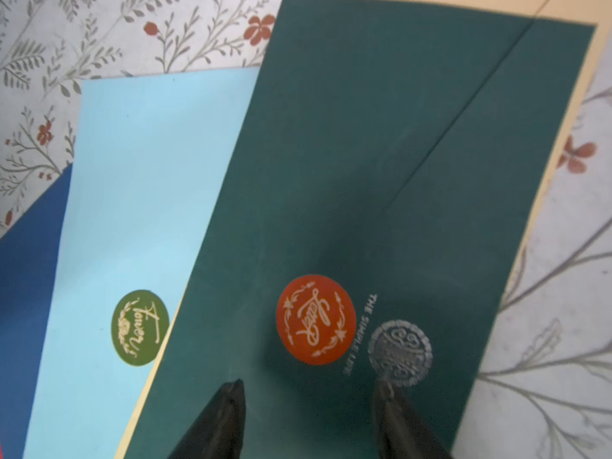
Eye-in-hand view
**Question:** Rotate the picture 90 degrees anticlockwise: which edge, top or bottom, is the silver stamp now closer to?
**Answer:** top

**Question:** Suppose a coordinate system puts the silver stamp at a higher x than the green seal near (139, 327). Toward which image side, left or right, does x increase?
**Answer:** right

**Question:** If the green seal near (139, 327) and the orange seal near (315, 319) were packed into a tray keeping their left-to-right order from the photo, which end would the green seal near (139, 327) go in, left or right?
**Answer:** left

